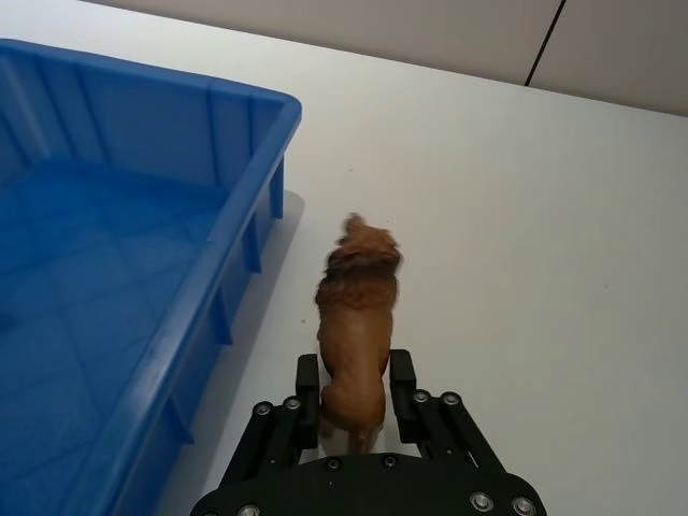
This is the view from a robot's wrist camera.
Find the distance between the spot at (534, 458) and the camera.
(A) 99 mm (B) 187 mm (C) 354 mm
(B) 187 mm
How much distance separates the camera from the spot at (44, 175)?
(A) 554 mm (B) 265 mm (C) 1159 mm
(B) 265 mm
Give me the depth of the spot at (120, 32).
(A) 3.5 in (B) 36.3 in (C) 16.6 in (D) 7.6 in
(C) 16.6 in
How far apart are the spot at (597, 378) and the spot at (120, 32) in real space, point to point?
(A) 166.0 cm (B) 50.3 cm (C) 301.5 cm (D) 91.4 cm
(B) 50.3 cm
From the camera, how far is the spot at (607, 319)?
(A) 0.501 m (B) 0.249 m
(B) 0.249 m
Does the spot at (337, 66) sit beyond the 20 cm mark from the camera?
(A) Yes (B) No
(A) Yes
